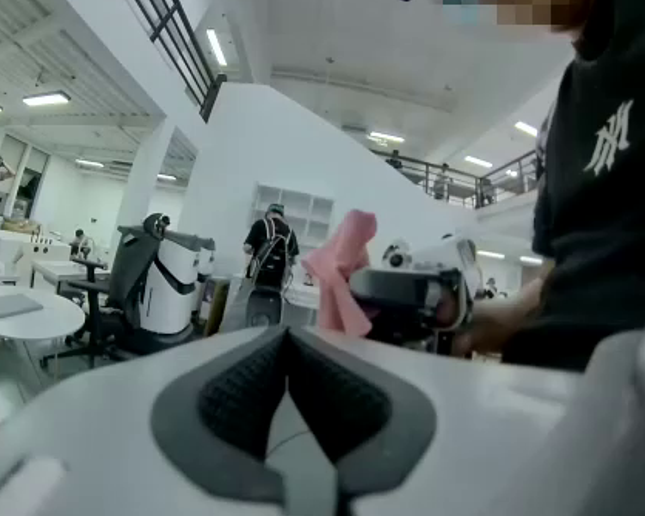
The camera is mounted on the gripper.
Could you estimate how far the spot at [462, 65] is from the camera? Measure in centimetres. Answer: approx. 404.5 cm
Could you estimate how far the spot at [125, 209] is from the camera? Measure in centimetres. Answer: approx. 201.3 cm
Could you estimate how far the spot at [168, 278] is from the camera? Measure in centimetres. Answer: approx. 172.5 cm
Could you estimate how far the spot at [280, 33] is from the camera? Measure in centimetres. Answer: approx. 384.6 cm
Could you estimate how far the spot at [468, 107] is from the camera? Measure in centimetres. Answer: approx. 524.0 cm
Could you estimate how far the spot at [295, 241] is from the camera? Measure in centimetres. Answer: approx. 233.8 cm
